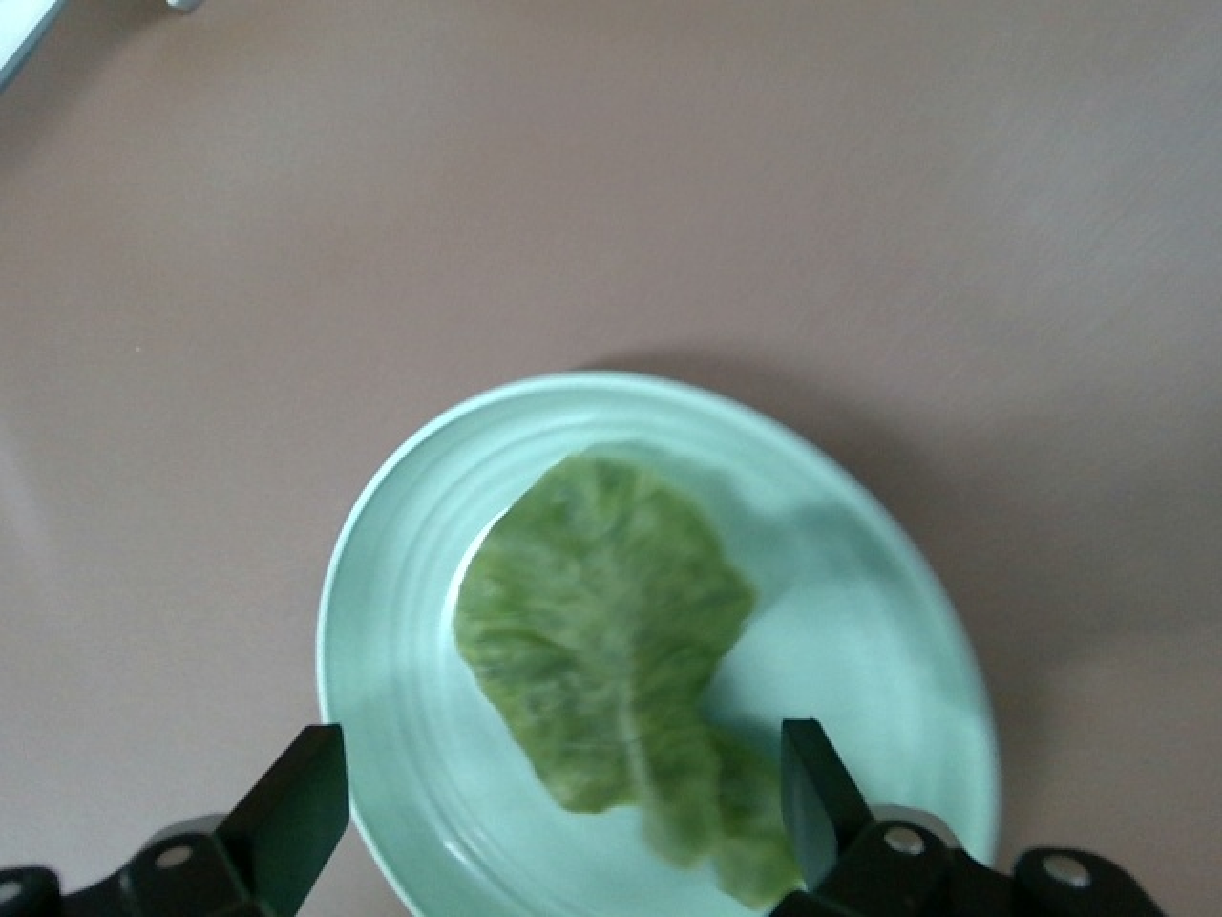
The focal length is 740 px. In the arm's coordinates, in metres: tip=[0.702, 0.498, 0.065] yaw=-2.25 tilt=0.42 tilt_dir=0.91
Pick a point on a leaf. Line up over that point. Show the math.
Leaf: pixel (606, 646)
Going straight down, the gripper lands at: (635, 665)
Offset right in the image: about -0.010 m
Offset up in the image: about 0.004 m
Image right, in the arm's axes = (cos(yaw), sin(yaw)) = (cos(-2.25), sin(-2.25)) = (-0.628, -0.778)
Image up, in the arm's axes = (-sin(yaw), cos(yaw)) = (0.778, -0.628)
Move = offset right * image right + offset up * image up = -0.010 * (-0.628, -0.778) + 0.004 * (0.778, -0.628) = (0.009, 0.005) m
New position = tip + move = (0.702, 0.498) + (0.009, 0.005) = (0.711, 0.503) m
Distance to move = sqrt(0.009^2 + 0.005^2) = 0.010 m
Already lined up (within 0.02 m)? 0.010 < 0.02, so yes
